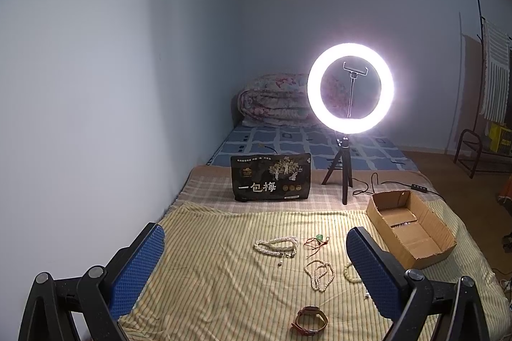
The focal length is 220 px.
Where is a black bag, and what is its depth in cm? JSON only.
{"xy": [261, 177], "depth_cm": 65.3}
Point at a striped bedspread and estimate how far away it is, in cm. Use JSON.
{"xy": [217, 303], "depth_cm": 36.6}
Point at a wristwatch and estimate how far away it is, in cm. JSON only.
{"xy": [309, 310], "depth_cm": 32.8}
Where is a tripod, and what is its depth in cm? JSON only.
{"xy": [342, 153], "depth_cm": 63.7}
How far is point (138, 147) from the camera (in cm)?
50.5
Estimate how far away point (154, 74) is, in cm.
54.0
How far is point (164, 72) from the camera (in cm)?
58.6
